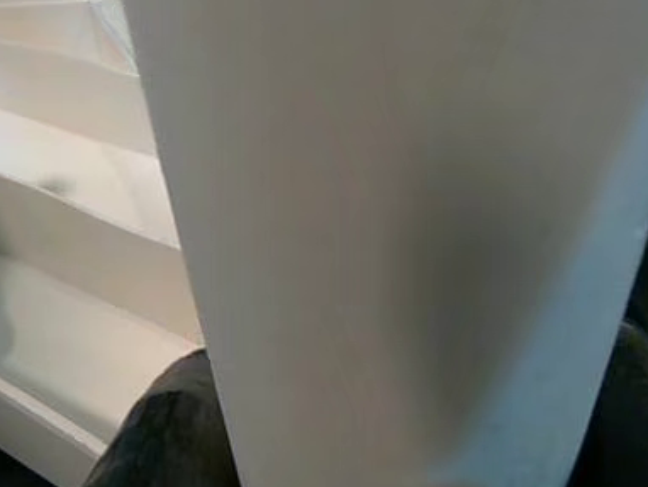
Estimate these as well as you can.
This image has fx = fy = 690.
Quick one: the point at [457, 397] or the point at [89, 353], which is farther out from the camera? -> The point at [89, 353], by depth.
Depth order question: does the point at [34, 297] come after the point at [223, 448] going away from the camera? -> Yep.
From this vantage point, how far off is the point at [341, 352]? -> About 2.0 in.
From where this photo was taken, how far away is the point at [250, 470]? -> 2.4 in or so.
